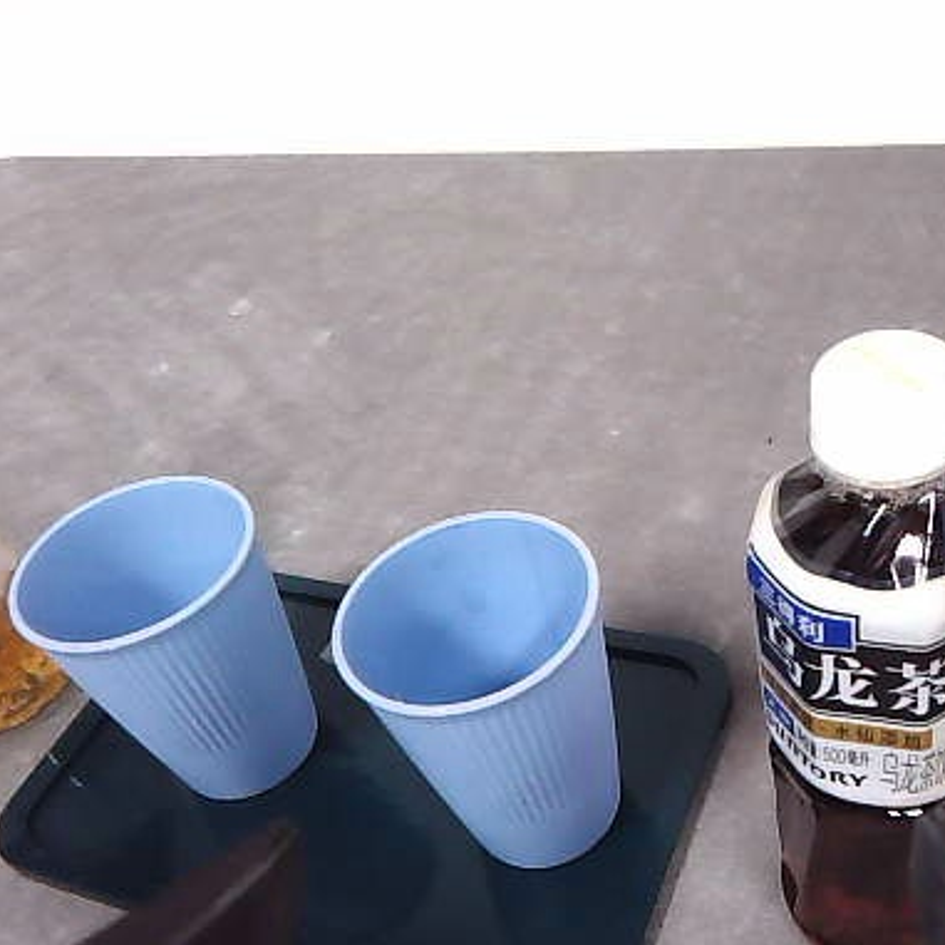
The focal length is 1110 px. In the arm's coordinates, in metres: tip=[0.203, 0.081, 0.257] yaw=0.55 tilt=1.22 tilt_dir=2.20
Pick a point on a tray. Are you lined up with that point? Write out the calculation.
Tray: pixel (636, 911)
Going straight down, the gripper lands: below the image
Gap right in the image ~ -0.039 m
Gap up in the image ~ 0.131 m
Image right, in the arm's axes = (cos(yaw), sin(yaw)) = (cos(0.55), sin(0.55)) = (0.853, 0.523)
Image up, in the arm's axes = (-sin(yaw), cos(yaw)) = (-0.523, 0.853)
Move = gap right * image right + gap up * image up = -0.039 * (0.853, 0.523) + 0.131 * (-0.523, 0.853) = (-0.102, 0.091) m
Target = tip + move = (0.203, 0.081) + (-0.102, 0.091) = (0.101, 0.172) m
Distance to move = sqrt((-0.102)**2 + 0.091**2) = 0.137 m
Lined up (within 0.02 m)? 0.137 >= 0.02, so no
